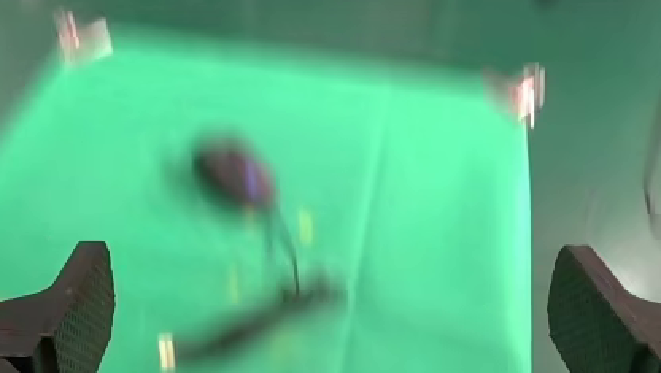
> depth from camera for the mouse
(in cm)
67.1 cm
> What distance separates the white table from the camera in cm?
not visible
